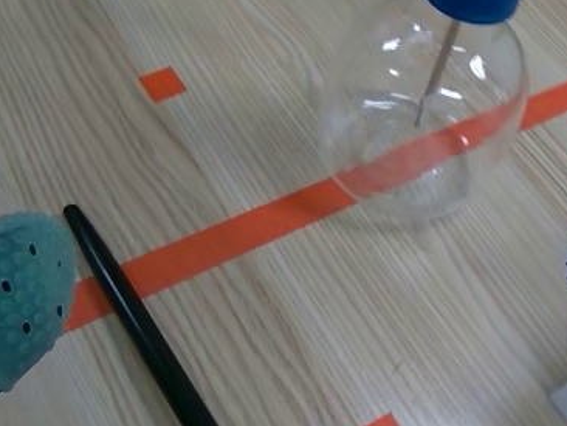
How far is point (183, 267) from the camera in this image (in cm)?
28.3

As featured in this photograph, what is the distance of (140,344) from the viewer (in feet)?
0.821

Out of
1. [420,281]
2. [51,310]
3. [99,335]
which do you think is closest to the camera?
[51,310]

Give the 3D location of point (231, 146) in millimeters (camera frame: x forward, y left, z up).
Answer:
(321, 26, 34)

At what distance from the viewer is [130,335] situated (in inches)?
10.10

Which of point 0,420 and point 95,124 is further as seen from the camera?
point 95,124

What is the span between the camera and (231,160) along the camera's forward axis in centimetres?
31.7

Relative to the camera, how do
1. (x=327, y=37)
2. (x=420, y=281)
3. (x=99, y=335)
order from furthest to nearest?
(x=327, y=37) > (x=420, y=281) > (x=99, y=335)

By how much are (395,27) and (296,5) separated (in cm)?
15.5

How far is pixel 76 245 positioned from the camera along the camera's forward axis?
0.284m

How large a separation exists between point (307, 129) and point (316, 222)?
0.059 meters

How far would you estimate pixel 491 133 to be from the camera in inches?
10.32

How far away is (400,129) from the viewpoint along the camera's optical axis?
0.253m

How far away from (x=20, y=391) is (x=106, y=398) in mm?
32

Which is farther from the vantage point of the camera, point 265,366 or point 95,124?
point 95,124

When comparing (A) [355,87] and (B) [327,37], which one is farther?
(B) [327,37]

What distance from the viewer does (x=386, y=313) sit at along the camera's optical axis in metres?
0.277

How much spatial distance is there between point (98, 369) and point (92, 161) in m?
0.104

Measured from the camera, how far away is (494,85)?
24.8 cm

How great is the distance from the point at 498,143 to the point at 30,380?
0.220 metres

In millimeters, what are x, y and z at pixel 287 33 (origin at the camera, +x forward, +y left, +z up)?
(370, -3, 108)

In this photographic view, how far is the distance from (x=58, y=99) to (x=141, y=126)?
0.145ft

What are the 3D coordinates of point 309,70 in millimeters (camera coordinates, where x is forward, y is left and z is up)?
(356, -16, 83)
